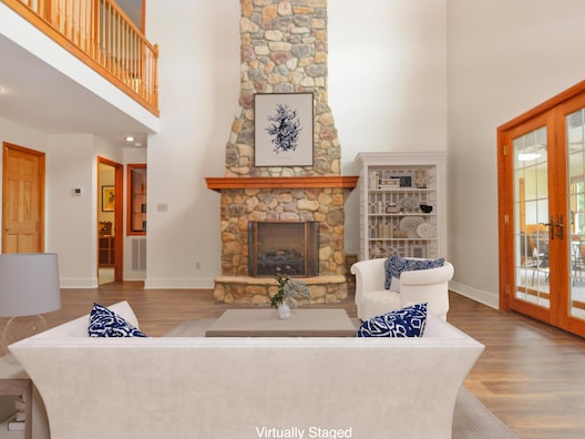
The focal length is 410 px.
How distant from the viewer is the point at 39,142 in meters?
6.63

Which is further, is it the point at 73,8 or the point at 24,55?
the point at 73,8

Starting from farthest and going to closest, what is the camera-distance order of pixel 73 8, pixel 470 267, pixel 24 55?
pixel 470 267 → pixel 73 8 → pixel 24 55

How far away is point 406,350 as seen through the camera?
1238mm

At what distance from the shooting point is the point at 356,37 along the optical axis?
6714mm

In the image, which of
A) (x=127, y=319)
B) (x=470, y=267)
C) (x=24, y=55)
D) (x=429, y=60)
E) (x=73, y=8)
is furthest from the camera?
(x=429, y=60)

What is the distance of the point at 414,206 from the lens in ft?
20.2

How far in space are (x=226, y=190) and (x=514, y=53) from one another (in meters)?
3.99

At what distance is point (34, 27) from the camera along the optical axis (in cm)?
361

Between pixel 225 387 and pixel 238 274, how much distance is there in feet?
15.6

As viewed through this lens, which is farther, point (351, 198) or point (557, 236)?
point (351, 198)

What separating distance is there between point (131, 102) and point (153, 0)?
2279mm

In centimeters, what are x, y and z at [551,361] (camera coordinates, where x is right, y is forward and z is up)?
(186, 288, -103)

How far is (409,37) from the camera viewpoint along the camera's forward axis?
6694 mm

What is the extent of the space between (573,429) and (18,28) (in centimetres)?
465

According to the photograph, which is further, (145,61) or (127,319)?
(145,61)

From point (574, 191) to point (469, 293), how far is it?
242 centimetres

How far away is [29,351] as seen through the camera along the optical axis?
4.12ft

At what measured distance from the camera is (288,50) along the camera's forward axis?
241 inches

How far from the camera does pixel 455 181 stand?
245 inches

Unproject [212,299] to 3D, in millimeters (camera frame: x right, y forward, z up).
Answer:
(-1086, 5562, -1090)

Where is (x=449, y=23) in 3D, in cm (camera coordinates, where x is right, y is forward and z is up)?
(253, 657, 315)

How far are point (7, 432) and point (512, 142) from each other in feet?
16.5
